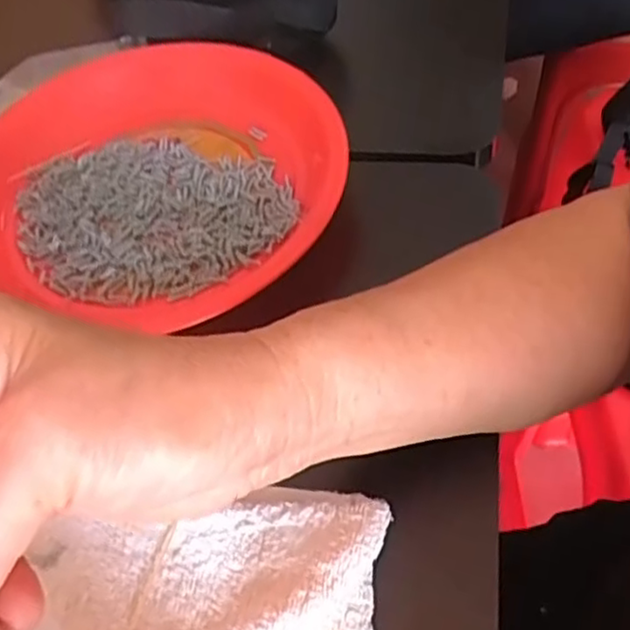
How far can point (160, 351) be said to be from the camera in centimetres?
20.1

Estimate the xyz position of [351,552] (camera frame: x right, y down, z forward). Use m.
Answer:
(0.014, 0.091, 0.260)

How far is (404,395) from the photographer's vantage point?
24.3cm

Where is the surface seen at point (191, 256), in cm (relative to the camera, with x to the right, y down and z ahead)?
(-6.7, -3.1, 39.5)

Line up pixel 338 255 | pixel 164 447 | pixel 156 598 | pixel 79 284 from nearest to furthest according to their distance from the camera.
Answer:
1. pixel 164 447
2. pixel 156 598
3. pixel 79 284
4. pixel 338 255

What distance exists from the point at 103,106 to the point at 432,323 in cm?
30.1

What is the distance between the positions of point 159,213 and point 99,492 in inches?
10.21

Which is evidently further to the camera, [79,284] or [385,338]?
[79,284]

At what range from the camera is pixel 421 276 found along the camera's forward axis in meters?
0.28

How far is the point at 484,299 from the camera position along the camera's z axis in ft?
0.89

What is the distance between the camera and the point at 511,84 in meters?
1.68

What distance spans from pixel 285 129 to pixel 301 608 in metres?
0.29

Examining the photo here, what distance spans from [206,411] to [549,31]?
3.350ft

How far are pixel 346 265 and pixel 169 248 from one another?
154mm

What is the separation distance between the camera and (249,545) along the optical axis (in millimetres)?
276

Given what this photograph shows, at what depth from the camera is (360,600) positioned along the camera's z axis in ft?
0.84

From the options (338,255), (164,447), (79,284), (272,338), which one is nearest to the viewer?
(164,447)

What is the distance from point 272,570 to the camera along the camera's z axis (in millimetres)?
265

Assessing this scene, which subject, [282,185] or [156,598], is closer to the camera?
[156,598]

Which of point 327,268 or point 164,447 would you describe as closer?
point 164,447

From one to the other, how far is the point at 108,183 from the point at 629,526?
352 millimetres

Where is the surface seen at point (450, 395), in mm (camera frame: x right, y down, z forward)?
(51, 31, 257)

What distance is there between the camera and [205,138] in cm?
45.9
